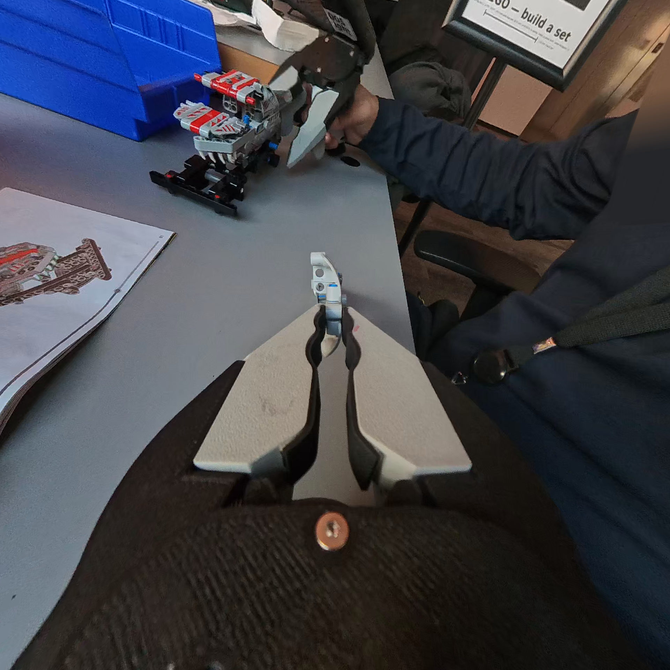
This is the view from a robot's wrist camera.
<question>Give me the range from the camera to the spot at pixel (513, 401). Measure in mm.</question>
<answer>~224 millimeters.</answer>
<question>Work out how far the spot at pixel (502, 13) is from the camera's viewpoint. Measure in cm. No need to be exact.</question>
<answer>~47 centimeters.</answer>
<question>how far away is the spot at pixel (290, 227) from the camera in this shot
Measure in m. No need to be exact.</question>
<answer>~0.30 meters.</answer>
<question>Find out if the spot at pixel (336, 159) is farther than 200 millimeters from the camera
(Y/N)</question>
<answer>Y.</answer>
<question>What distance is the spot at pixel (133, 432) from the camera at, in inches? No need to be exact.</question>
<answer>~6 inches.</answer>
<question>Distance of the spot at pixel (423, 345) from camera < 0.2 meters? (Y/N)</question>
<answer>N.</answer>
